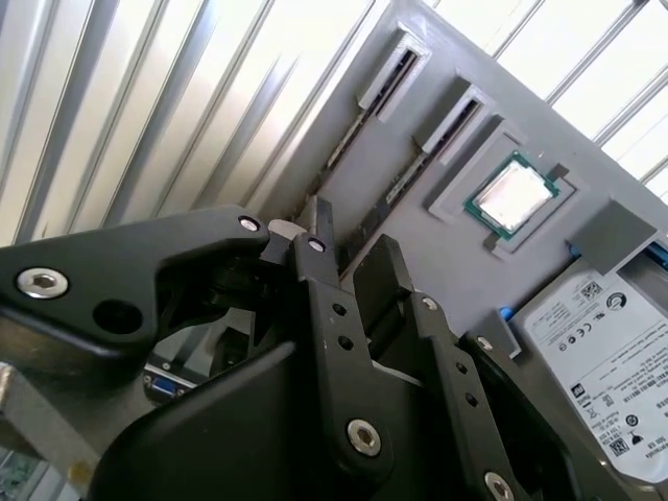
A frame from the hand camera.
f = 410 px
The camera sees pixel (592, 431) at a depth of 19 centimeters.
Going straight from pixel (259, 391) to pixel (401, 279) covers 8 centimeters.
From the camera's viewpoint, the farther of pixel (96, 246) and pixel (310, 69) is pixel (310, 69).
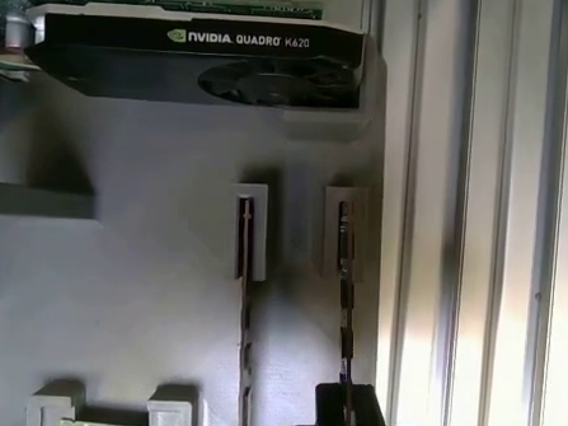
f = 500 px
The camera sees pixel (385, 323) at a depth of 20 centimeters.
Going straight from pixel (94, 107) to pixel (56, 139) covers 2 centimeters.
From the camera's viewpoint, the farther of pixel (248, 84) and pixel (364, 0) is pixel (364, 0).
